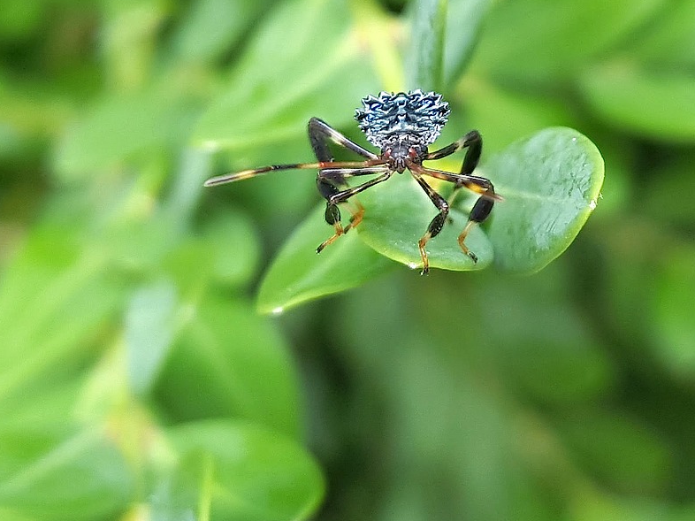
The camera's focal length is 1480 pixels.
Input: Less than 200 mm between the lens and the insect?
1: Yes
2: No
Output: 1
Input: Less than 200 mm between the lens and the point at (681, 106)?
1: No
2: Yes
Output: 2
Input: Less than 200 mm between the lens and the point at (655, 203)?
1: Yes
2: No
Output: 1
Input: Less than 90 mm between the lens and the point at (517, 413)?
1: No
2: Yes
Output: 1
